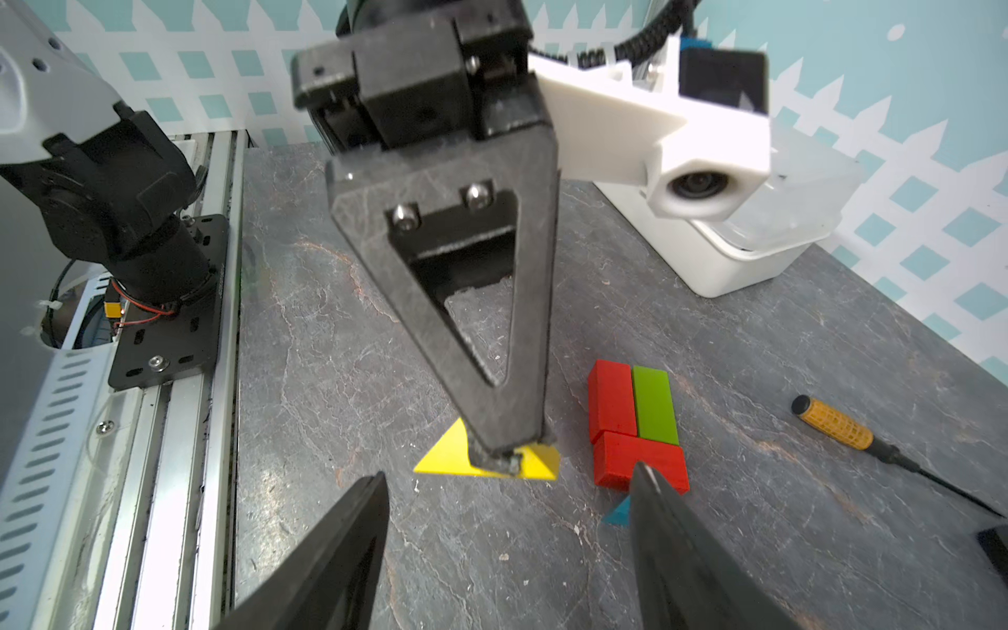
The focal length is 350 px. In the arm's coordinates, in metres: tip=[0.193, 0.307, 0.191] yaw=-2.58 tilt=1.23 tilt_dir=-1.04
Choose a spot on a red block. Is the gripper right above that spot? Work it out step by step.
Red block: at (610, 381)
Going straight down, the gripper lands at: (468, 597)
Gap right in the picture ≈ 0.110 m
Gap up in the picture ≈ 0.133 m
Picture right, in the arm's axes = (cos(yaw), sin(yaw)) = (cos(-2.58), sin(-2.58)) = (-0.846, -0.533)
Picture up, in the arm's axes = (-sin(yaw), cos(yaw)) = (0.533, -0.846)
Move = gap right × picture right + gap up × picture up = 0.110 × (-0.846, -0.533) + 0.133 × (0.533, -0.846) = (-0.022, -0.171) m
New position = tip + move = (0.193, 0.307) + (-0.022, -0.171) = (0.171, 0.136) m
Length of the move = √((-0.022)² + (-0.171)²) = 0.172 m
Lined up (within 0.02 m)? 0.172 ≥ 0.02, so no
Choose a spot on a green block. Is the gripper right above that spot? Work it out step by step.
Green block: at (652, 392)
Going straight down, the gripper lands at: (468, 597)
Gap right in the picture ≈ 0.144 m
Gap up in the picture ≈ 0.127 m
Picture right, in the arm's axes = (cos(yaw), sin(yaw)) = (cos(-2.58), sin(-2.58)) = (-0.846, -0.533)
Picture up, in the arm's axes = (-sin(yaw), cos(yaw)) = (0.533, -0.846)
Move = gap right × picture right + gap up × picture up = 0.144 × (-0.846, -0.533) + 0.127 × (0.533, -0.846) = (-0.054, -0.184) m
New position = tip + move = (0.193, 0.307) + (-0.054, -0.184) = (0.139, 0.123) m
Length of the move = √((-0.054)² + (-0.184)²) = 0.192 m
Lined up (within 0.02 m)? 0.192 ≥ 0.02, so no
